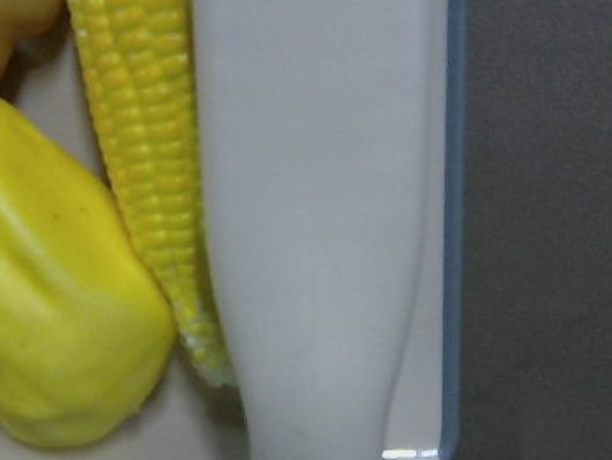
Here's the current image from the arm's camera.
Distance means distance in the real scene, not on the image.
### Quick check: how far is the spot at pixel (x=196, y=256) from the spot at pixel (x=541, y=77)?
~9.8 cm

### How far is the spot at pixel (x=543, y=168) from me, looking through this camera?
Roughly 19.9 cm from the viewpoint.

### Is the spot at pixel (x=196, y=256) nearer to the point the photo was taken from than the spot at pixel (x=541, y=77)? Write 1 for yes and 0 for no.
1

### Length of the straight line joining the spot at pixel (x=531, y=17) and the spot at pixel (x=543, y=168)?
My estimate is 3.7 cm.

### Can you tell me whether the spot at pixel (x=131, y=218) or the spot at pixel (x=531, y=17) is closer to the camera?
It looks like the spot at pixel (x=131, y=218) is nearer.

### Guess how far the spot at pixel (x=0, y=40) is from the lens.
Looks like 18.5 cm.

